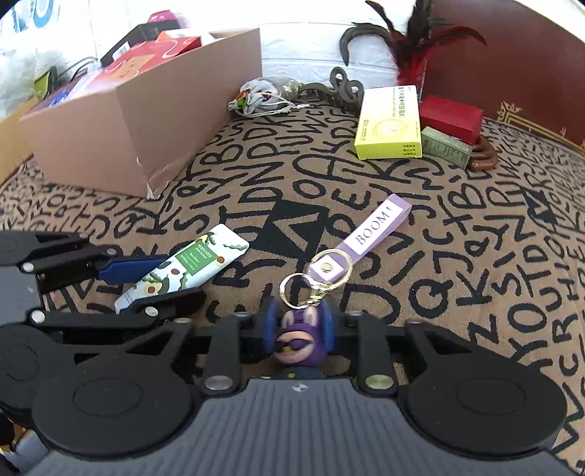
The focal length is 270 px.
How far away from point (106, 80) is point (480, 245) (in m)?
0.379

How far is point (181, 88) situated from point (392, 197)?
221 mm

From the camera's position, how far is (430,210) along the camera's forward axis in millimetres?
217

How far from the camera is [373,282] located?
173 mm

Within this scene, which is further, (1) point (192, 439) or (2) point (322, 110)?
(2) point (322, 110)

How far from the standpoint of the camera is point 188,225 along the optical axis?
20.9cm

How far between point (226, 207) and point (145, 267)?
0.086m

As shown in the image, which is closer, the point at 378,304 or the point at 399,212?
the point at 378,304

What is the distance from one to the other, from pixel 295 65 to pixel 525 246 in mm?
479

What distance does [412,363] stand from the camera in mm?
67

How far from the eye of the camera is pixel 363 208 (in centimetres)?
21.8

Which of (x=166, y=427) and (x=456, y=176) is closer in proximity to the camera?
(x=166, y=427)

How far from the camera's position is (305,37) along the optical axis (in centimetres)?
40.4

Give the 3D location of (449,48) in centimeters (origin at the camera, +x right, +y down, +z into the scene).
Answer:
(25.0, -31.6, 32.5)

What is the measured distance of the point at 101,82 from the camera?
0.618 feet

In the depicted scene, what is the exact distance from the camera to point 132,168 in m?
0.209

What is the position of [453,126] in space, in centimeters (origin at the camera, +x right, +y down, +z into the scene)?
(17.2, -12.4, 25.5)
